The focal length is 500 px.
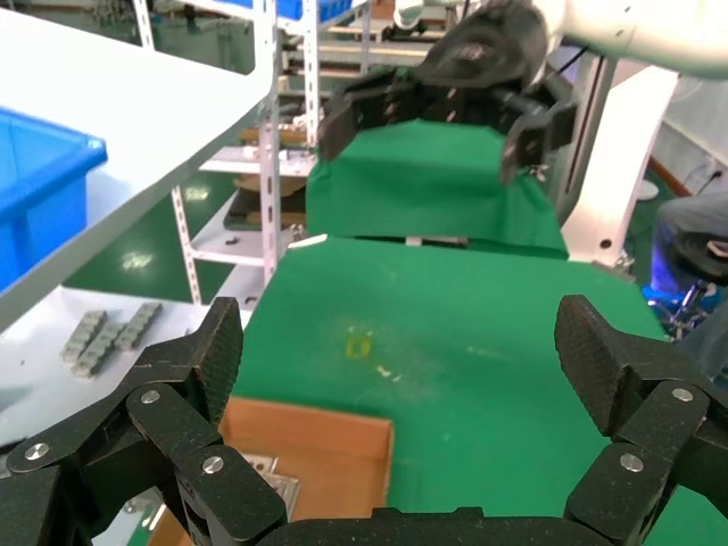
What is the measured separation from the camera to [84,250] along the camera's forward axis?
347mm

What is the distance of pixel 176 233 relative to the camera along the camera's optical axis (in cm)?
249.1

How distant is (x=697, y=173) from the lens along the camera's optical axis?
301.3 cm

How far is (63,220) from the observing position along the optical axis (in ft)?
1.069

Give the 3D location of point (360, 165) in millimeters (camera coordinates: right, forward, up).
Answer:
(-11, 1381, 298)

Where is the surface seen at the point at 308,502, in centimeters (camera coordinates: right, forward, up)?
(-5.3, 47.3, -22.1)

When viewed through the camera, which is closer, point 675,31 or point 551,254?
point 675,31

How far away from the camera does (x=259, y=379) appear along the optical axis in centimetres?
60.6

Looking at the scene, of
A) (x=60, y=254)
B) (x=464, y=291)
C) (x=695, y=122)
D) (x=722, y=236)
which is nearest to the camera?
(x=60, y=254)

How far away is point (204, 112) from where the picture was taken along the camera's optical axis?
0.607 meters

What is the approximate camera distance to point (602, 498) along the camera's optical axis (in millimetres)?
77

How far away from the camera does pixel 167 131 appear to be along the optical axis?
0.537 m

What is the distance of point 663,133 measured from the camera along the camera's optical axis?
345.6 centimetres

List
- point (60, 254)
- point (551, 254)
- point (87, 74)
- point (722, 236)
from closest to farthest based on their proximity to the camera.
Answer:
1. point (60, 254)
2. point (87, 74)
3. point (551, 254)
4. point (722, 236)

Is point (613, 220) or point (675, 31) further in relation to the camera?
point (613, 220)

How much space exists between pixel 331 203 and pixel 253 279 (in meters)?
0.772

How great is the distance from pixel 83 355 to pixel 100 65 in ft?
1.414

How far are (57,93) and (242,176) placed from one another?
5.093 feet

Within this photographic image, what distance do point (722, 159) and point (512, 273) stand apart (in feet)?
9.021

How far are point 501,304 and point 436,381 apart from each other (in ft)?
0.678

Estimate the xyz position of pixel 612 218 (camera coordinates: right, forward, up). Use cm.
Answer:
(94.4, 187.6, 20.5)

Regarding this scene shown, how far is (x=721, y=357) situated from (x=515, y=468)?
1537mm

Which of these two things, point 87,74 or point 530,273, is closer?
point 87,74
